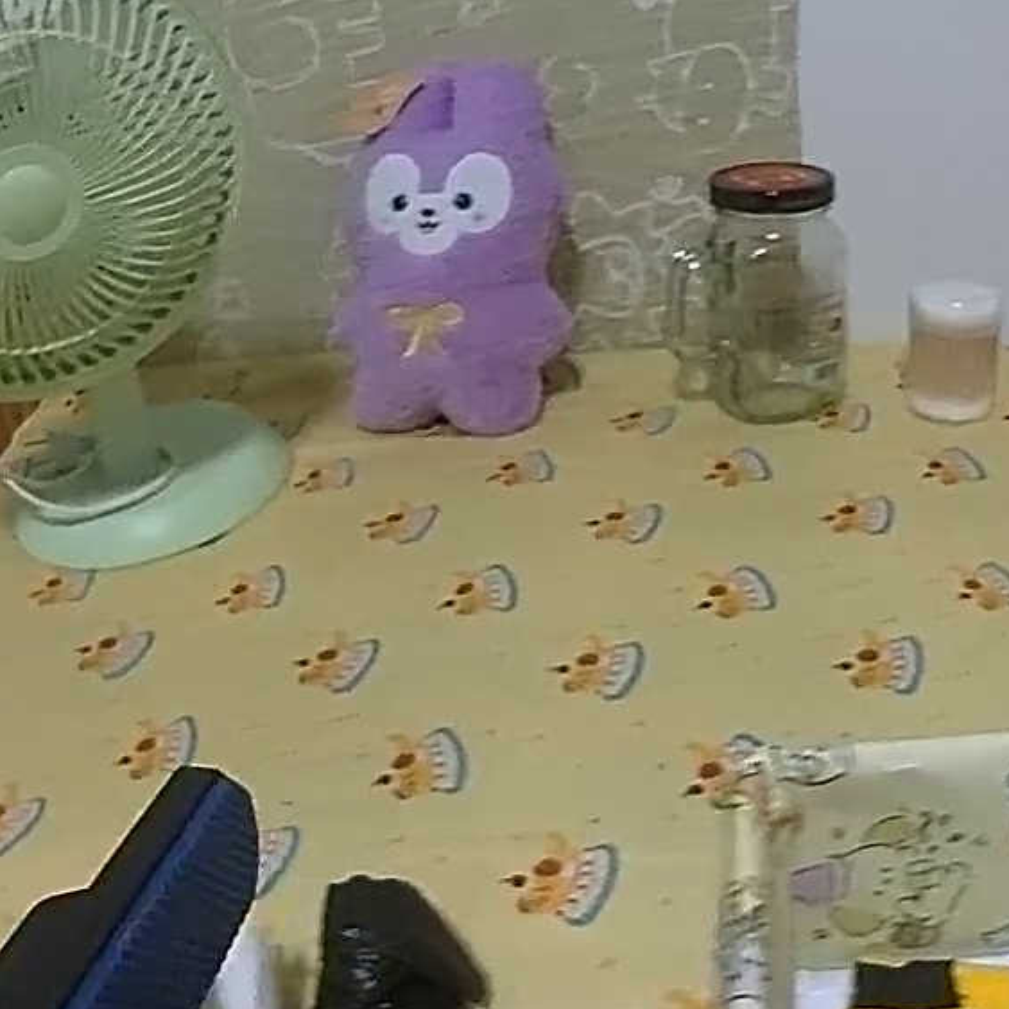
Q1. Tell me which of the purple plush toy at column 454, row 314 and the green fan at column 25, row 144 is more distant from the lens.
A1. purple plush toy

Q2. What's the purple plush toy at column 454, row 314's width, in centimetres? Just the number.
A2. 12.0

